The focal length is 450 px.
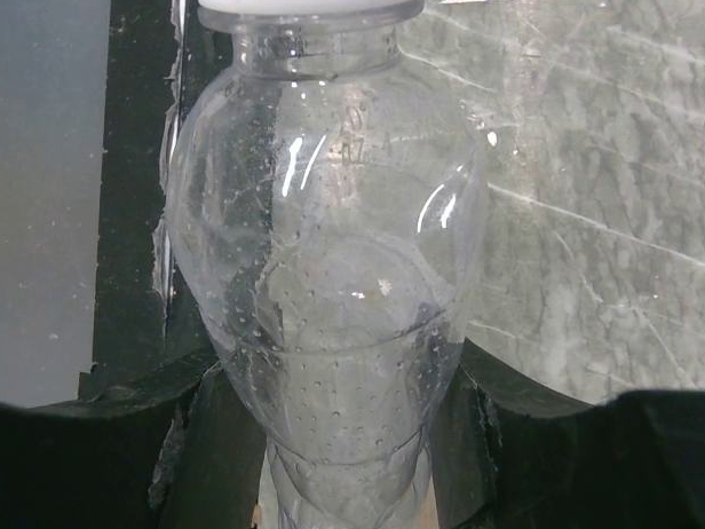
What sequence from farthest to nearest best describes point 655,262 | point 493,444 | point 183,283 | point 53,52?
point 53,52
point 183,283
point 655,262
point 493,444

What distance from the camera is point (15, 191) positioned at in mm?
314

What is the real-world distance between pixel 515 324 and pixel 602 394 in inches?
2.31

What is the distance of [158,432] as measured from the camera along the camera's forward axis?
6.2 centimetres

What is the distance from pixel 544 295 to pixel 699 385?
9.1cm

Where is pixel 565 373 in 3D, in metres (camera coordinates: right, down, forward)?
(0.118, 0.060, 0.244)

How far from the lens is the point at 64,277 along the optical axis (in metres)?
0.303

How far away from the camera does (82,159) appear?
0.304 m

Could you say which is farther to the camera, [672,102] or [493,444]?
[672,102]

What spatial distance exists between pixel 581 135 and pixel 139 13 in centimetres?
29.3

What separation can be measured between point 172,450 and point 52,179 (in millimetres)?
312

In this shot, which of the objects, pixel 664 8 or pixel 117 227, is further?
pixel 117 227

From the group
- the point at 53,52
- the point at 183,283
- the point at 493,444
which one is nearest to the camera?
the point at 493,444

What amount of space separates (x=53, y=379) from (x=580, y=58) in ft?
1.263

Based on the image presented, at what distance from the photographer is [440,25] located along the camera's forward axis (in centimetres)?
26.5

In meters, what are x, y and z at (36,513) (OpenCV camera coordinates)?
(-0.032, 0.025, 0.046)

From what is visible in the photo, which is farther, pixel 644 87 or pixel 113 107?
pixel 113 107

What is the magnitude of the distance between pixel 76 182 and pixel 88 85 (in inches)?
2.63

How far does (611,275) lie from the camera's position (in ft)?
0.792

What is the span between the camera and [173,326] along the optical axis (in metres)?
0.287

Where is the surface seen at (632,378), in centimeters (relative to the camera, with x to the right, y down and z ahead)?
(15.1, 6.2, 23.7)

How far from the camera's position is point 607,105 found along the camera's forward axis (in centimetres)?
24.5

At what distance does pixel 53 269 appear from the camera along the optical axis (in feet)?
1.002
